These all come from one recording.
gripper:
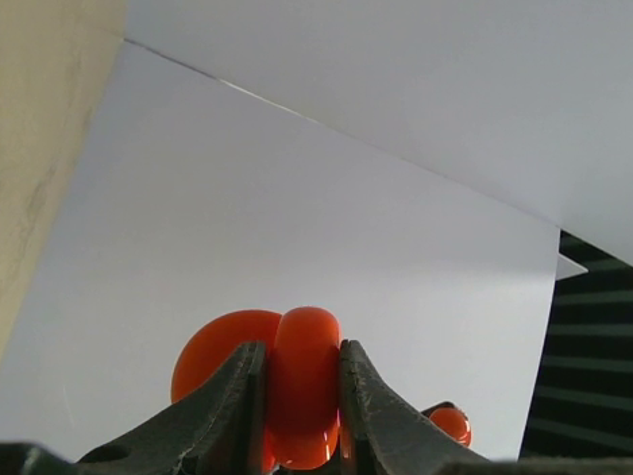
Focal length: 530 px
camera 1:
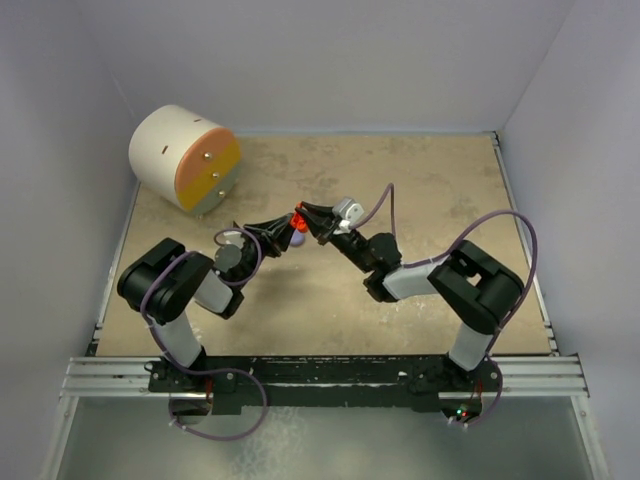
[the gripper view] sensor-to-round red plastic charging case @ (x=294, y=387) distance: 0.132 m.
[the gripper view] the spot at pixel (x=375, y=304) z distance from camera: 0.907 m.
